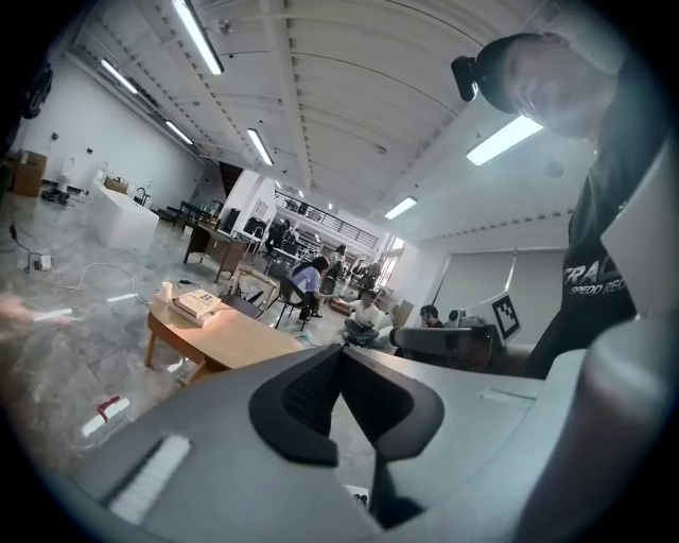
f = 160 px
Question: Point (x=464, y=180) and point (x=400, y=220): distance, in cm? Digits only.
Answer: 238.6

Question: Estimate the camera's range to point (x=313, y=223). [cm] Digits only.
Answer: 552.9

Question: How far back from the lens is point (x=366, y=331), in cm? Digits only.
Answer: 262.9

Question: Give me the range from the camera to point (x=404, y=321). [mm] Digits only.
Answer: 4090

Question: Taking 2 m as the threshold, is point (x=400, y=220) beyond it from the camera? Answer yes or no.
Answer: Yes.

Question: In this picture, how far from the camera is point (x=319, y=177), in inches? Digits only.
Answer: 149.2

